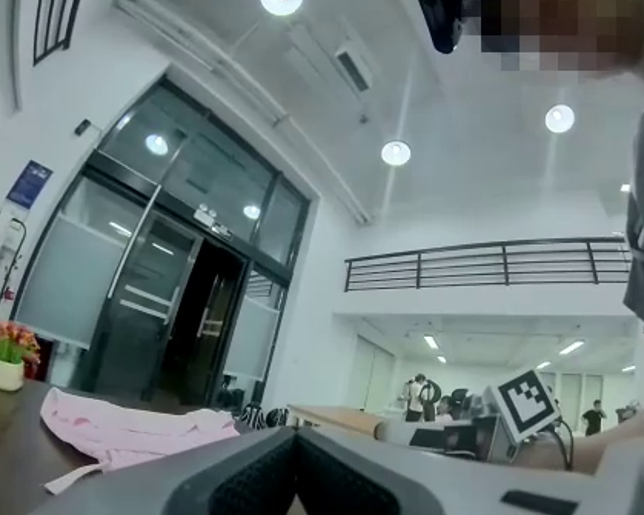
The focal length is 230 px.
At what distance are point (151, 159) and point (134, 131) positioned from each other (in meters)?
0.480

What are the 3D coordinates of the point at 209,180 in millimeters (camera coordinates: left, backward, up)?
(1655, -3324, 1231)

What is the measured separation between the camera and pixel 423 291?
3.978 m

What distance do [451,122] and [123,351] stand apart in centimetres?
578.8

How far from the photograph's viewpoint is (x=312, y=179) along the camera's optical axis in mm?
4741

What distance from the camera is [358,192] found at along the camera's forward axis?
556.8cm

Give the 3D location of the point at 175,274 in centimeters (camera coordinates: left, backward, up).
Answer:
(182.2, -259.1, -14.9)

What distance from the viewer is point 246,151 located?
3.992m

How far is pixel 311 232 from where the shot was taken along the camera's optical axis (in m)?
4.554

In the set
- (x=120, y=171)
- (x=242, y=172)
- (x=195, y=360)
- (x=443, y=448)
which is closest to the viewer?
(x=443, y=448)

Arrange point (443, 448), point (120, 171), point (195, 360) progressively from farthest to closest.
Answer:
1. point (195, 360)
2. point (120, 171)
3. point (443, 448)

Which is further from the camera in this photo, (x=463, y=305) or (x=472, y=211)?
(x=472, y=211)

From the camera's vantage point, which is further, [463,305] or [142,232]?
[463,305]

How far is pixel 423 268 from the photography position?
428.0 cm

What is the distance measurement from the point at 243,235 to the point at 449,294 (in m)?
3.520

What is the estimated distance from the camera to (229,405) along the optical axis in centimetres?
290.9

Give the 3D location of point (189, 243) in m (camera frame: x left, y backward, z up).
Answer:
(1.727, -2.822, 0.242)

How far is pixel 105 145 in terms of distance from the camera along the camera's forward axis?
83.91 inches

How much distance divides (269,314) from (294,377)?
3.844 feet

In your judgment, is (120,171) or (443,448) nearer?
(443,448)

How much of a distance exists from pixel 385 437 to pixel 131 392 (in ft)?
9.955

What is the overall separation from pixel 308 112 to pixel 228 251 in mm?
2904

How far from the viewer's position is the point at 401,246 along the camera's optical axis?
481.7cm
